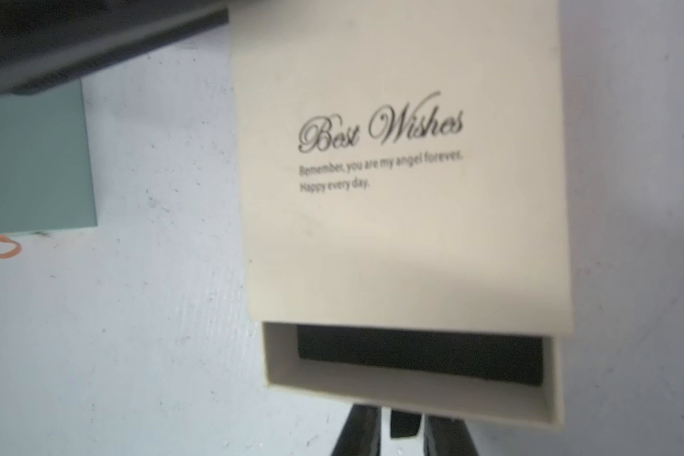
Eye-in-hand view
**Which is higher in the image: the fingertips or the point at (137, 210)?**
the point at (137, 210)

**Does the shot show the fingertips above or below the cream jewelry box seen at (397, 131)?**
below

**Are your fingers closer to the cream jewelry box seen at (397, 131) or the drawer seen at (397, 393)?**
the drawer

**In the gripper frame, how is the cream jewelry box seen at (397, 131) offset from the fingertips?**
right by 0.1 inches, up by 2.7 inches, forward by 0.5 inches

